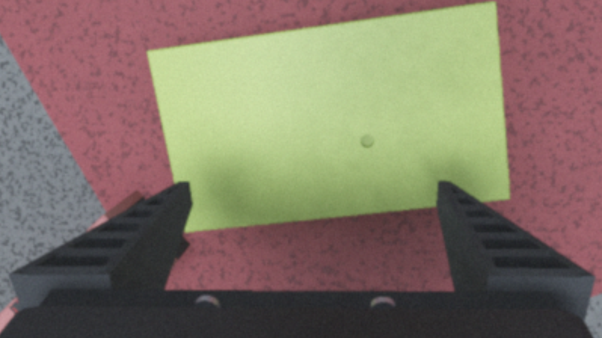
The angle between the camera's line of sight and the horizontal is 71°.
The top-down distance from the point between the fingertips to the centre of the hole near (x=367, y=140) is 0.02 meters.
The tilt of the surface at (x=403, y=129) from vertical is 90°.
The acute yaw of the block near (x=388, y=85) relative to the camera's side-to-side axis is 9°.
